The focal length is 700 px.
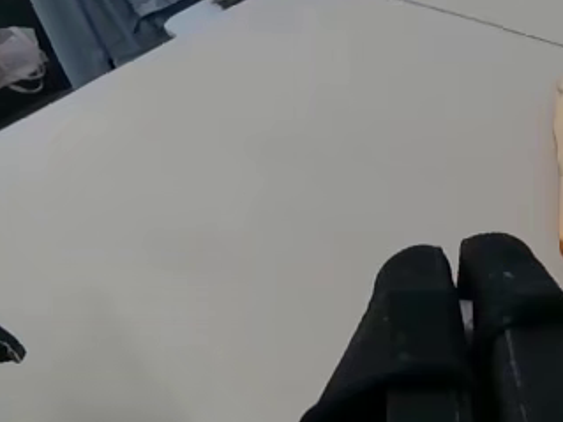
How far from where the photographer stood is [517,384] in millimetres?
61

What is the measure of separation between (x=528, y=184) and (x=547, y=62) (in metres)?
0.100

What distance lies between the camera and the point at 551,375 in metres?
0.062

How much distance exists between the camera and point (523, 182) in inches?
11.40

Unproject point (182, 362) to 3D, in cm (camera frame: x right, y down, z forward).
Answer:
(-3.9, 6.1, 28.9)

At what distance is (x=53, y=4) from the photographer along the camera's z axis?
1.442 metres

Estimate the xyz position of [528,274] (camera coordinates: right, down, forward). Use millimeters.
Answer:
(28, 7, 76)

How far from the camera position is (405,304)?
0.072 meters

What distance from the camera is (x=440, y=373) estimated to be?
0.202 feet

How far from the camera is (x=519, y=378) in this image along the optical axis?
6.2 cm

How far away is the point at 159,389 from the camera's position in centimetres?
28.2

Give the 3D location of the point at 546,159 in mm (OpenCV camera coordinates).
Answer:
(117, -22, 295)

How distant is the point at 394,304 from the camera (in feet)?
0.239
